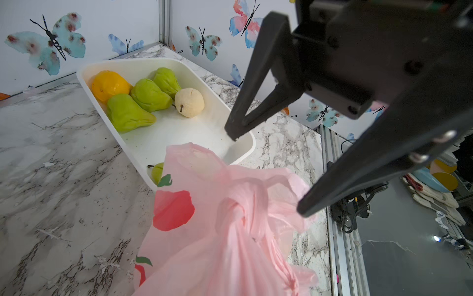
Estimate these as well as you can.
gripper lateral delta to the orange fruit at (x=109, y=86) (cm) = left: 26.6
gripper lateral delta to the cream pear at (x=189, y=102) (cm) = left: 11.9
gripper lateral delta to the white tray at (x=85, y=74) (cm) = left: 30.8
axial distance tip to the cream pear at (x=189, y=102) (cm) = 34.7
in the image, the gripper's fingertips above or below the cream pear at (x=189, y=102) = below
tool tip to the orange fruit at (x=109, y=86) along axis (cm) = 29.9
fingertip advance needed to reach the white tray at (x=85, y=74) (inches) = 11.8
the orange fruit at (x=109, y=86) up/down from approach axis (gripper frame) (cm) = up: 4.5
